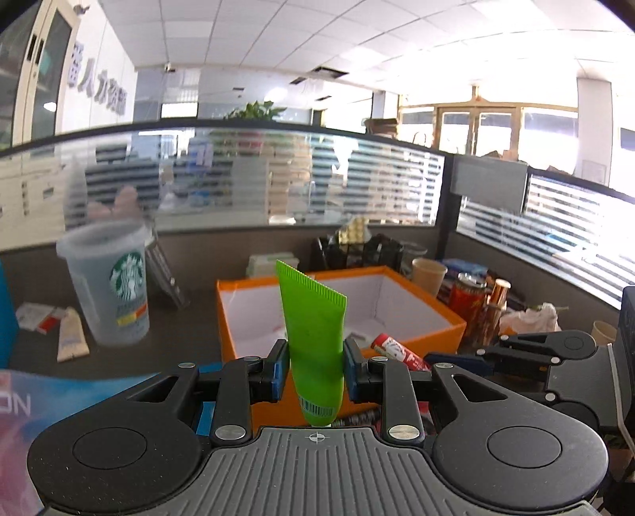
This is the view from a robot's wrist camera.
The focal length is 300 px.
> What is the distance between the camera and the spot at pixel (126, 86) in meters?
Roughly 2.816 m.
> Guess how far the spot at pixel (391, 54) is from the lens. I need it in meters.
I'd say 3.085 m.
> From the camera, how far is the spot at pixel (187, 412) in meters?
That's 0.070 m.
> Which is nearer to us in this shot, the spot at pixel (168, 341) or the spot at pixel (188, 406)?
The spot at pixel (188, 406) is nearer the lens.
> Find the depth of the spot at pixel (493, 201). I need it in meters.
0.628 m.
